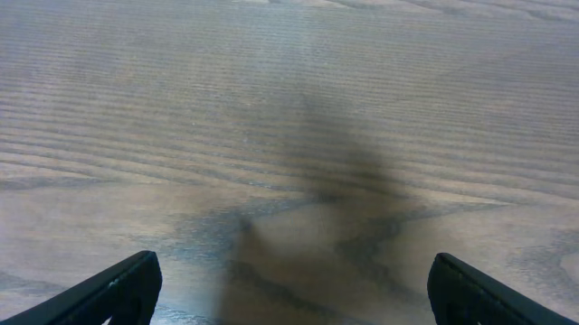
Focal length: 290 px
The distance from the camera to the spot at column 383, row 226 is 18.0 cm.
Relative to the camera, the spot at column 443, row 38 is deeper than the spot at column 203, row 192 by 6.5 cm.
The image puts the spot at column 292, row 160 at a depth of 19.8 cm.
